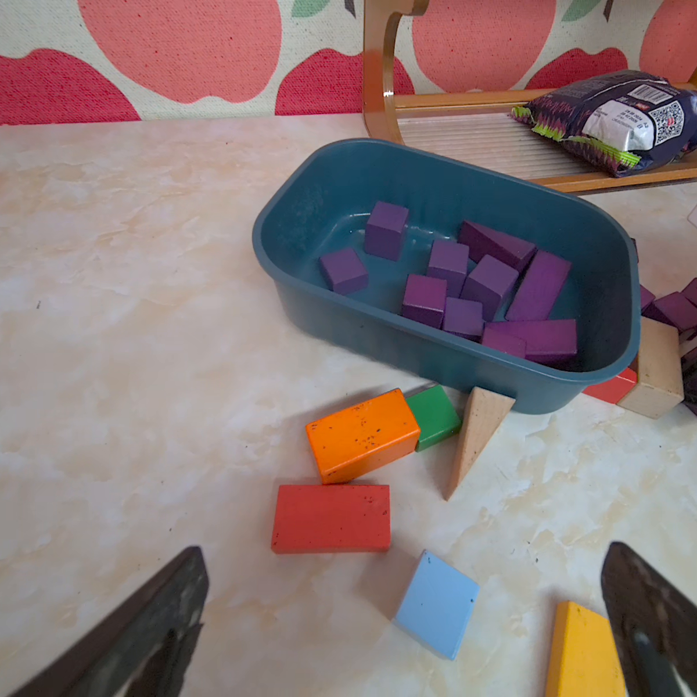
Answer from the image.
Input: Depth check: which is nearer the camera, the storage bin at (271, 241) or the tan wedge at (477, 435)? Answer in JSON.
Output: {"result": "tan wedge"}
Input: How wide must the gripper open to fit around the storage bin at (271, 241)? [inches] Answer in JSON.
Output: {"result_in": 6.1}
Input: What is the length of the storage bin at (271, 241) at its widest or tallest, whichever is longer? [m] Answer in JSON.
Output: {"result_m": 0.234}
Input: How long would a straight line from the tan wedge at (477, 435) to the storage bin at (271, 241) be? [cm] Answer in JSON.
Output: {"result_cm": 17.4}
